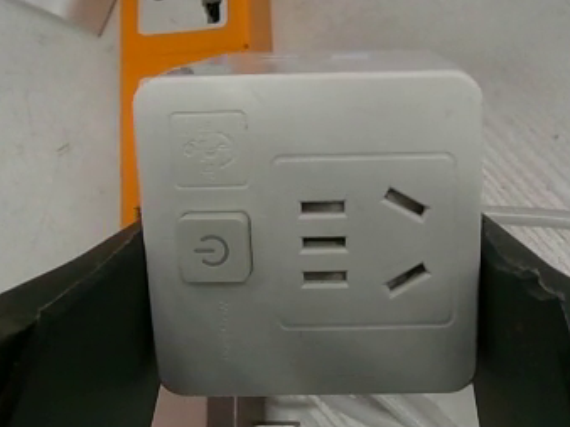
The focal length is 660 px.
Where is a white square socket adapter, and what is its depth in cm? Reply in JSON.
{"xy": [309, 183], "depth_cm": 11.1}
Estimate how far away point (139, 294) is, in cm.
11.7
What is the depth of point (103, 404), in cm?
10.2
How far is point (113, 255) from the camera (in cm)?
11.1
